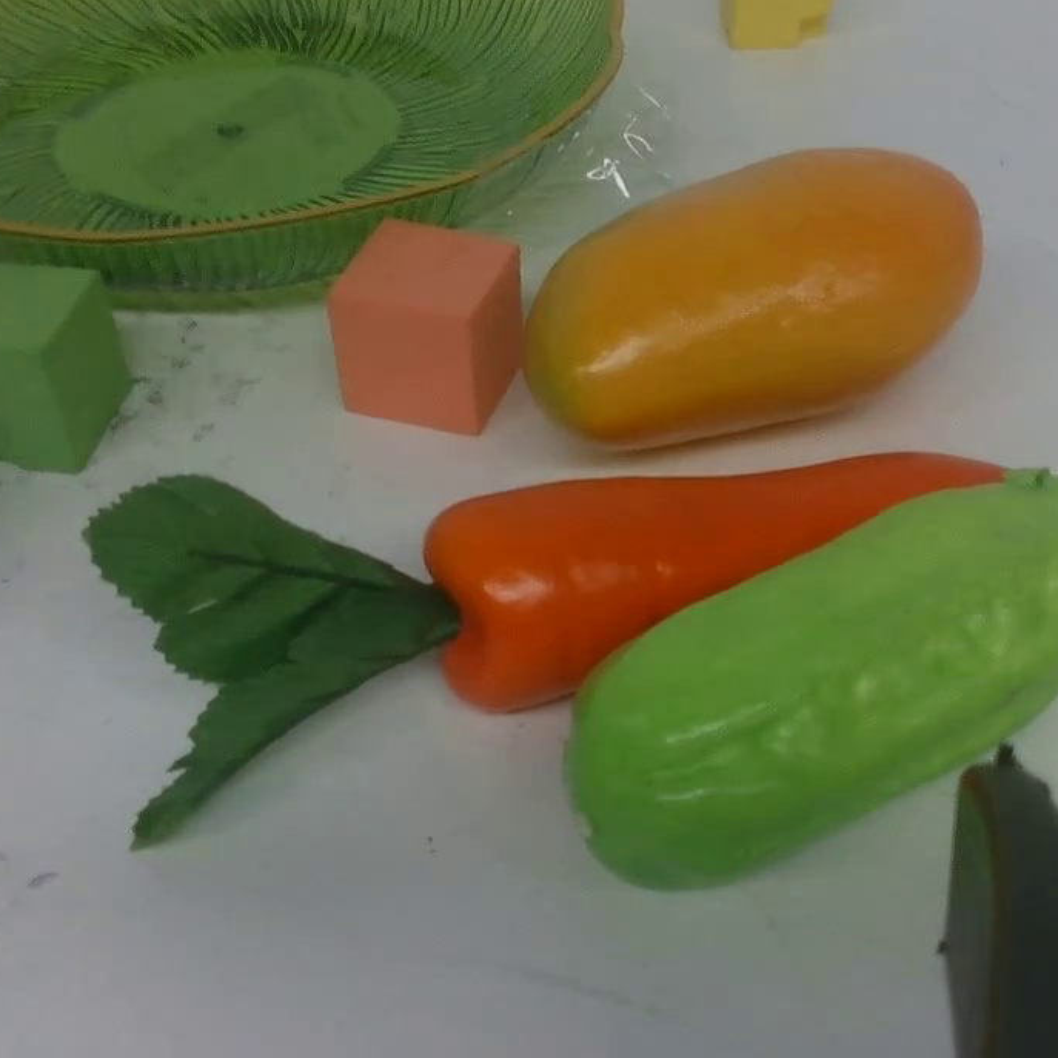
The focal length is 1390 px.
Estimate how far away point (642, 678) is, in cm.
22.9
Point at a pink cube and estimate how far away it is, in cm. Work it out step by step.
Location: (427, 313)
Opposite edges: (408, 422), (443, 228)
Span in pixels = √((443 - 408)² + (422 - 228)²) = 197 px
Physical span ≈ 4.7 cm
Distance = focal length × physical span / span in pixels = 1390 × 4.7 / 197 = 33.2 cm
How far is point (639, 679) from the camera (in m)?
0.229
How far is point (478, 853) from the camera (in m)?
0.253
